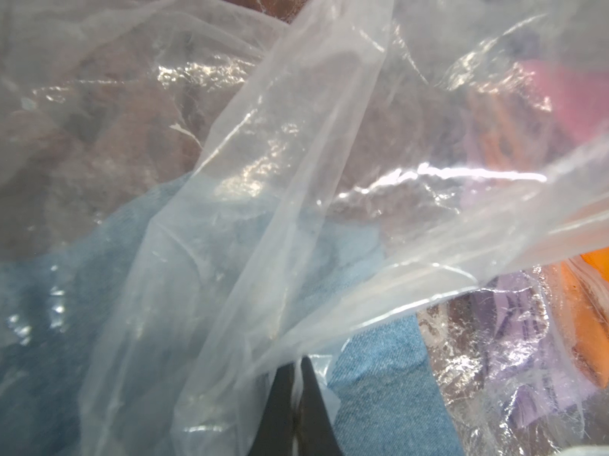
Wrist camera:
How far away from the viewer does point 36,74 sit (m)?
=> 0.110 meters.
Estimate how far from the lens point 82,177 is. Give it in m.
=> 0.112 meters.
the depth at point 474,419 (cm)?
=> 17.3 centimeters.
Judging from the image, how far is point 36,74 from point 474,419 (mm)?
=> 302 millimeters.
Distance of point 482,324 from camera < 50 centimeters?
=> Yes.
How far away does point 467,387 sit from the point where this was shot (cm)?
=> 17.6 centimeters.
